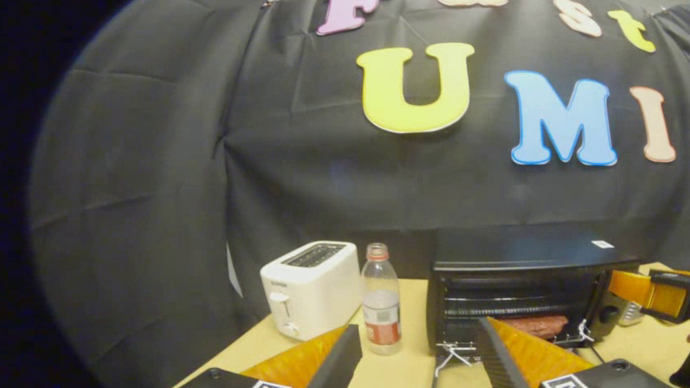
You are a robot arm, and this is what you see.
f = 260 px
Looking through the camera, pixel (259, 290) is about 0.92 metres away.
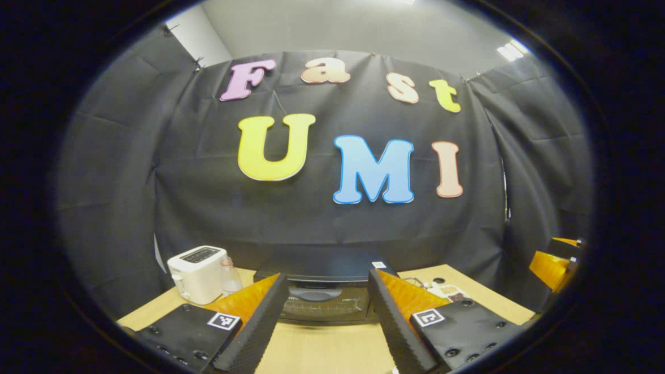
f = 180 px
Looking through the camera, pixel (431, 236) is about 0.60 metres away.
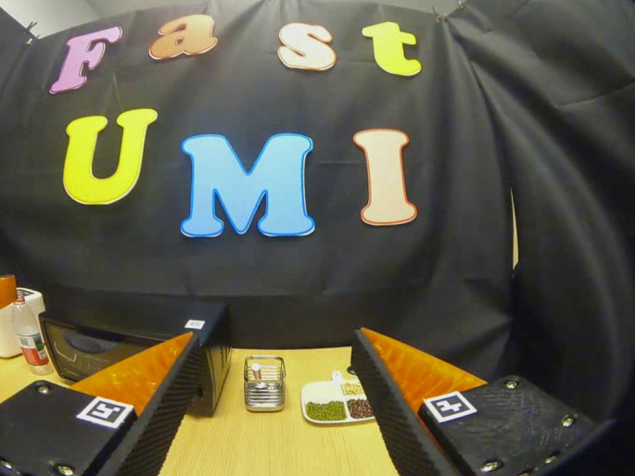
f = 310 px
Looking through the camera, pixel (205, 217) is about 0.72 metres away.
